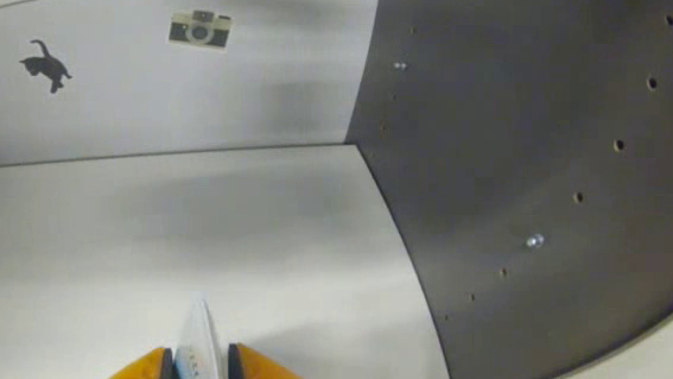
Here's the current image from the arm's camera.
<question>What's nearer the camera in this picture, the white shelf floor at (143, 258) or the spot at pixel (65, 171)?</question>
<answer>The white shelf floor at (143, 258), I think.</answer>
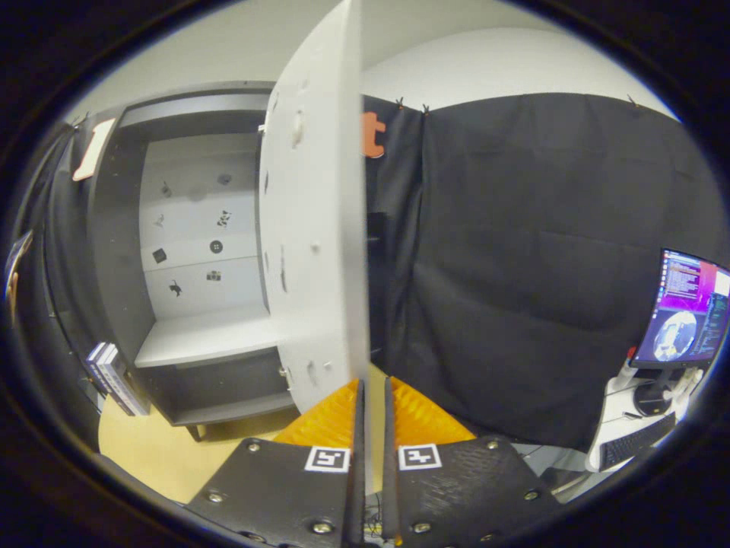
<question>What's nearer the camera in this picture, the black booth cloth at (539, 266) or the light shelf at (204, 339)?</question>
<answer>The light shelf, I think.</answer>
